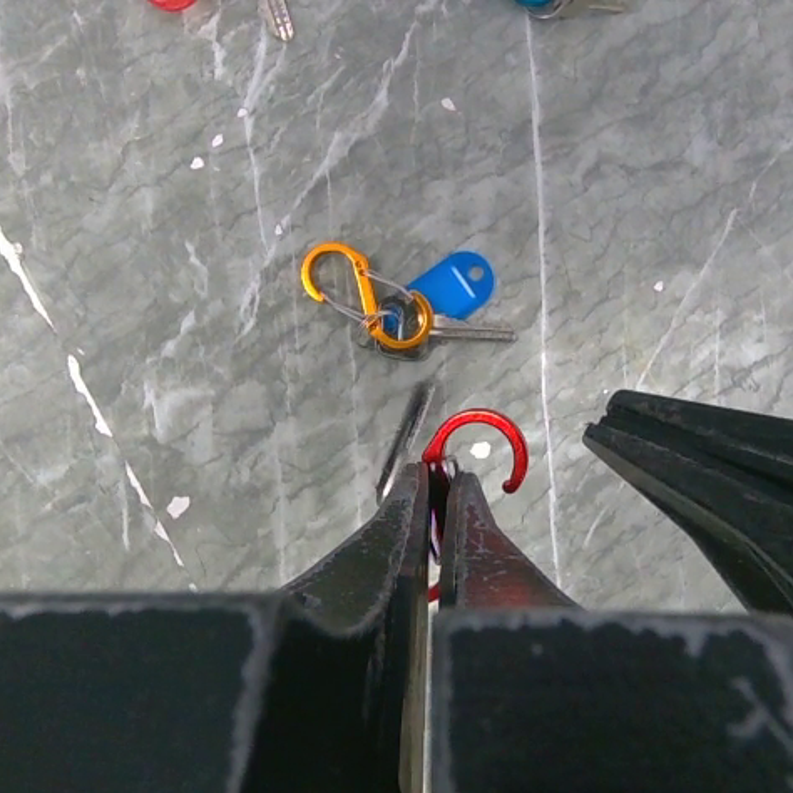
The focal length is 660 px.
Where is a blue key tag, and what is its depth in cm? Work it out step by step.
Pixel: (450, 285)
Edge pixels: (432, 303), (490, 265)
Span in the image = √((490 - 432)² + (303 - 265)²) = 69 px
Actual span ≈ 2.7 cm
Distance = focal length · actual span / span in the image = 660 · 2.7 / 69 = 25.8 cm
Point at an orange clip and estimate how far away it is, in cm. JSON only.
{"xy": [343, 276], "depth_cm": 24.1}
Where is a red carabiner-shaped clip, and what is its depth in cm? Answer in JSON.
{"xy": [519, 450], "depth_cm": 14.8}
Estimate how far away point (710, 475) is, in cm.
10.1
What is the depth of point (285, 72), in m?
0.233
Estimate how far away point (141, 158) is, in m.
0.225
